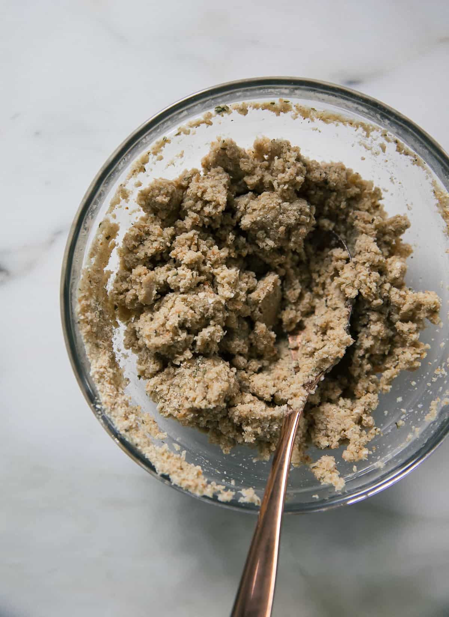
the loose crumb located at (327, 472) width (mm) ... 10
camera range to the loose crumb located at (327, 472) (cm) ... 28.5
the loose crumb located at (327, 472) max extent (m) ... 0.016
